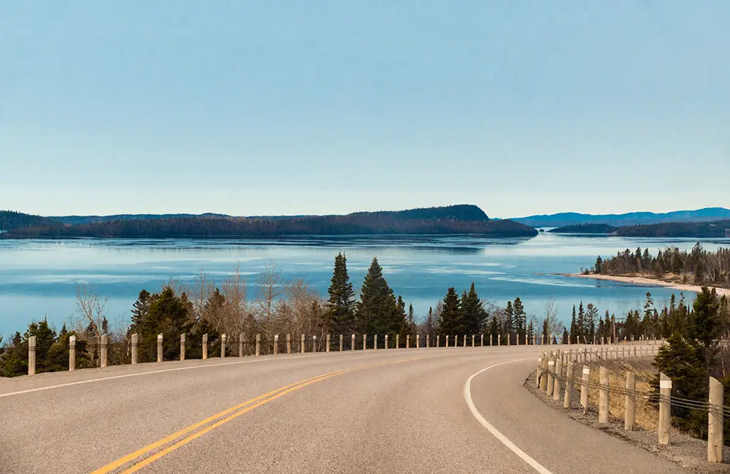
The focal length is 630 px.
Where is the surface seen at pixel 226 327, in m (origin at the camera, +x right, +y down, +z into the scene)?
(-12.42, 8.13, 56.19)

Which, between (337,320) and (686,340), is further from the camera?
(337,320)

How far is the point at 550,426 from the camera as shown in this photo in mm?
10320

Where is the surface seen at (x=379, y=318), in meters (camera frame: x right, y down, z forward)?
(1.87, 10.22, 78.19)

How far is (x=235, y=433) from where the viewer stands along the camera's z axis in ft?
27.5

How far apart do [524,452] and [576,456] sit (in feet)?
2.15

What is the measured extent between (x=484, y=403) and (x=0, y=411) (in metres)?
8.75

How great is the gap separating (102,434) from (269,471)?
109 inches

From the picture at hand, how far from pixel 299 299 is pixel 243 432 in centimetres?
6797

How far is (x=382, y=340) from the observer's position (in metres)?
77.2

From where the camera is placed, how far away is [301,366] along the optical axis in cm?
1978

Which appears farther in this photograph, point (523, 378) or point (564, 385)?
point (523, 378)

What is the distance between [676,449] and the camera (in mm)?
8469

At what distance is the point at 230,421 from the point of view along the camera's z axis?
9156 mm

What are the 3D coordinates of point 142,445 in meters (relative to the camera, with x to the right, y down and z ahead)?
(-2.66, 2.49, 7.48)

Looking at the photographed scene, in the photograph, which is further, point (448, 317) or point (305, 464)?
point (448, 317)

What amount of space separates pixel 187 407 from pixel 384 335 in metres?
68.6

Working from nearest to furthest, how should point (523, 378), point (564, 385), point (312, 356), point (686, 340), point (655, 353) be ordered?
point (564, 385)
point (523, 378)
point (312, 356)
point (686, 340)
point (655, 353)

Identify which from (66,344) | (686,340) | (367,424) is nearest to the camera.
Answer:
(367,424)

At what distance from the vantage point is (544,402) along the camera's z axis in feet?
47.1

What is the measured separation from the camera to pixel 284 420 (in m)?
9.52

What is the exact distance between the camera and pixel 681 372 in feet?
128

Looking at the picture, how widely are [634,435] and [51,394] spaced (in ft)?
31.9
